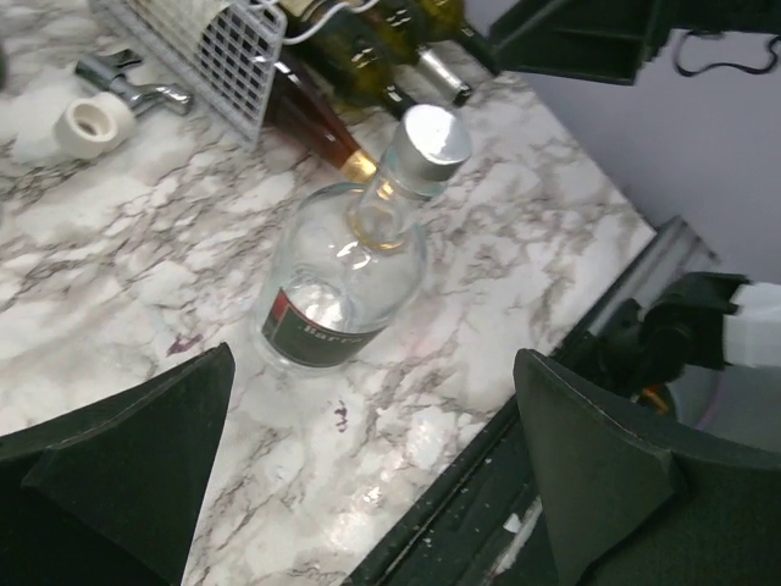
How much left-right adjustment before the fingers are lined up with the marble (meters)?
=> left by 0.195
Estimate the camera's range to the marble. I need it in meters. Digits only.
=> 0.373
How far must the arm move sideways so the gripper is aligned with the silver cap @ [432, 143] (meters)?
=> right by 0.023
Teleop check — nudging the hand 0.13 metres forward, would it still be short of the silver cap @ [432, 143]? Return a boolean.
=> false
